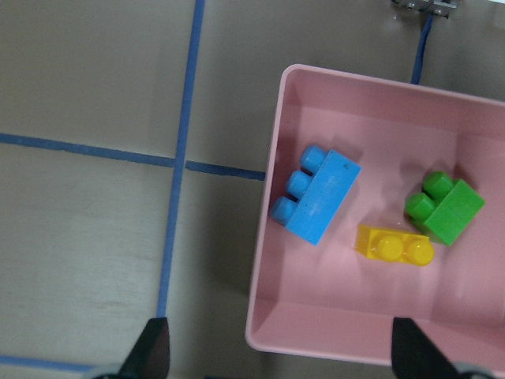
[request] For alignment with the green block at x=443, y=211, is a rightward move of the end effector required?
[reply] Yes
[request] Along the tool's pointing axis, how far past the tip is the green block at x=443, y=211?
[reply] 0.22 m
